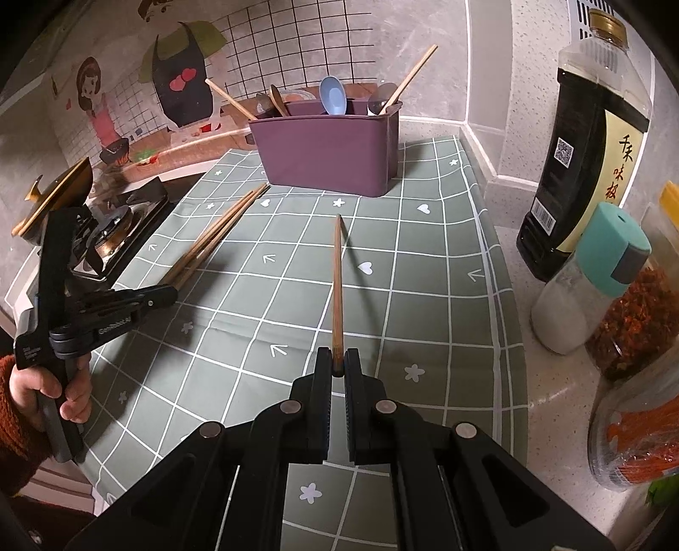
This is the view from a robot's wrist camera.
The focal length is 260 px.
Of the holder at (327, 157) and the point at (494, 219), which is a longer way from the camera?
holder at (327, 157)
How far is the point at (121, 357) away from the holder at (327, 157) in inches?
12.9
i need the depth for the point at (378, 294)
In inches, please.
8.5
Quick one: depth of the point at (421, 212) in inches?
10.7
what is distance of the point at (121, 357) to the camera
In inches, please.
7.9
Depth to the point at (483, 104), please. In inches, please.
9.2
